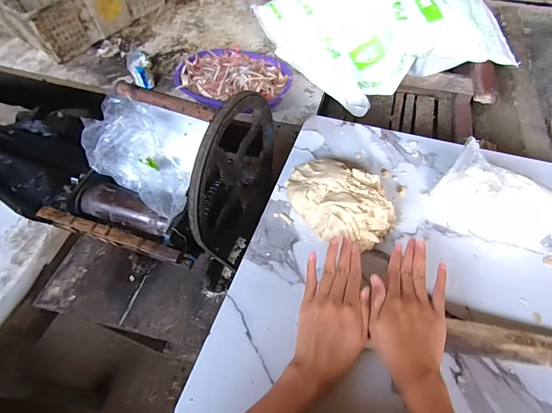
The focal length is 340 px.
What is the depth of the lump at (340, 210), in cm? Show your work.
Opposite edges: (290, 203), (392, 203)
Physical size ≈ 15.0 cm
Size in the image = 392 - 290 = 102 px
Distance from the camera = focal length × physical size / size in the image = 340 × 15.0 / 102 = 50.0 cm
